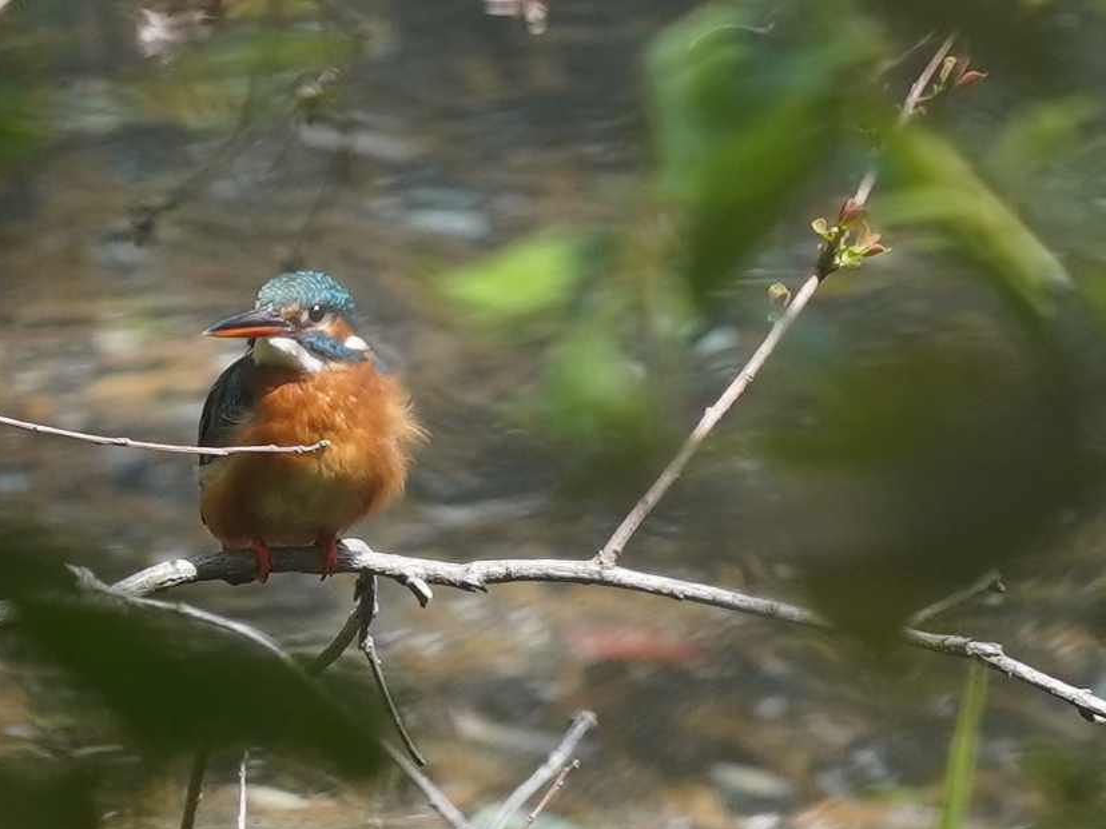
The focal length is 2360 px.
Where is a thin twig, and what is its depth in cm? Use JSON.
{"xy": [756, 357], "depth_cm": 72.3}
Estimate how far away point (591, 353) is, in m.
0.764
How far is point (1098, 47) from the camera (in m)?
0.646
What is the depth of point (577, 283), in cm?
73.8
